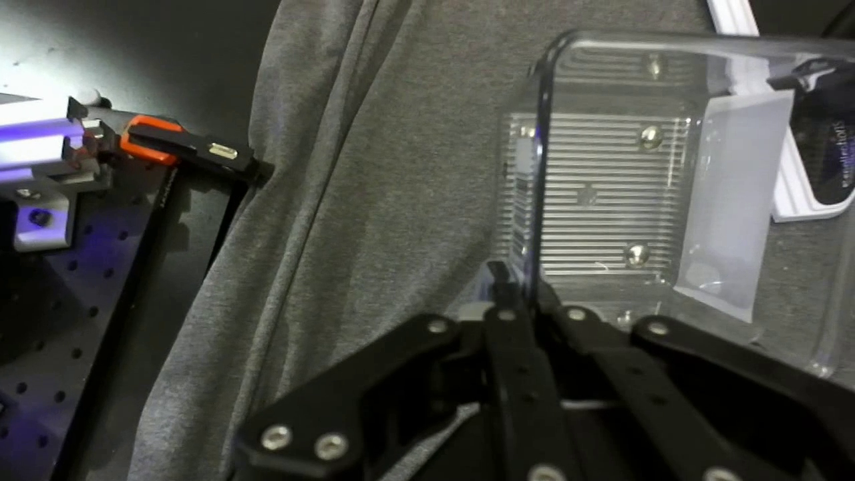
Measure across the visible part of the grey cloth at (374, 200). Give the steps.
Real span ≈ 20.3 cm
Edges: (256, 89), (464, 285)
Apparent span = √((464 - 256)² + (285 - 89)²) = 286 px
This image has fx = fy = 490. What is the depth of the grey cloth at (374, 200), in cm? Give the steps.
Distance = focal length · real span / apparent span = 490 · 20.3 / 286 = 34.8 cm
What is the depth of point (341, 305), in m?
0.309
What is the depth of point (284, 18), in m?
0.374
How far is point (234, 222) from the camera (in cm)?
31.4
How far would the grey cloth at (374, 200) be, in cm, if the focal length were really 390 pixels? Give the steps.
Distance = focal length · real span / apparent span = 390 · 20.3 / 286 = 27.7 cm
